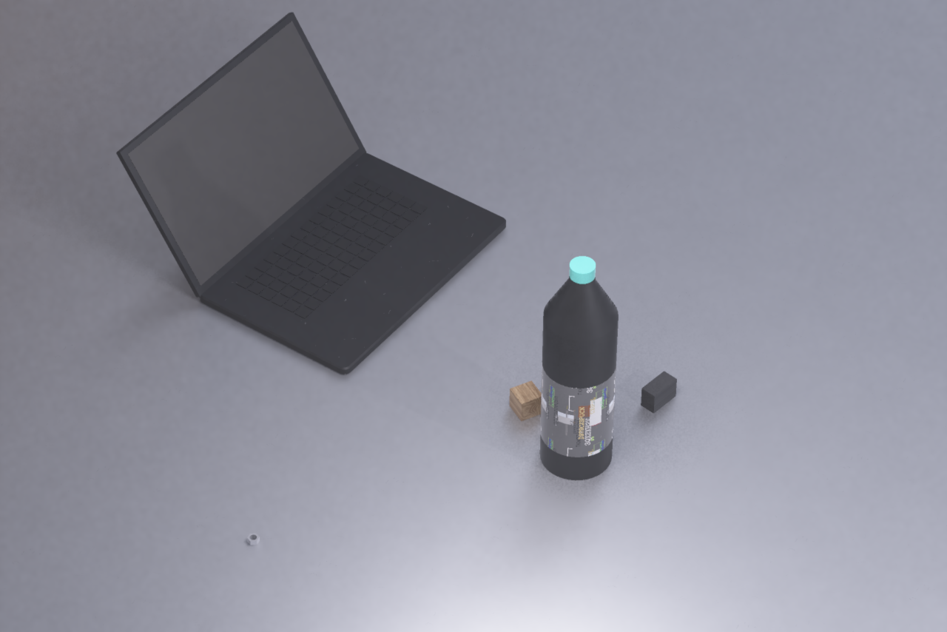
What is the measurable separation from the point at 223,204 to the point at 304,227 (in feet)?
0.395

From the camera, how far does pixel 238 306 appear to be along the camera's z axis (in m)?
4.213

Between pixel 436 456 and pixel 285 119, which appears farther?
pixel 285 119

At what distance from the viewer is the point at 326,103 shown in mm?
4392

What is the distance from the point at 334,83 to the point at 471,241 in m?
0.387

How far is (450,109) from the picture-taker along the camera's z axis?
14.832 ft

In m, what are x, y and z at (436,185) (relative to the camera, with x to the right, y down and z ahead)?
(-0.049, -0.173, 4.405)

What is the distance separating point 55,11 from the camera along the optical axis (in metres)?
4.676

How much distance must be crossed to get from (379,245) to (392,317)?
138 mm

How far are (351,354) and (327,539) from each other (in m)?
0.307

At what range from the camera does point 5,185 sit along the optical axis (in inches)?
173.28

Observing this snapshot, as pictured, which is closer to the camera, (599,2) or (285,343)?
(285,343)

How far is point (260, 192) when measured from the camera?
4306 mm

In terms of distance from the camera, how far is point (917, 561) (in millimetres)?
3912

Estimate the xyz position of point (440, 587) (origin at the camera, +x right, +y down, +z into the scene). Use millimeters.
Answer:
(-38, 317, 3879)

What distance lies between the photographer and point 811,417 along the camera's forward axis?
160.94 inches

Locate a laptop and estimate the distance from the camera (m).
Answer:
[297, 207], 4.347 m
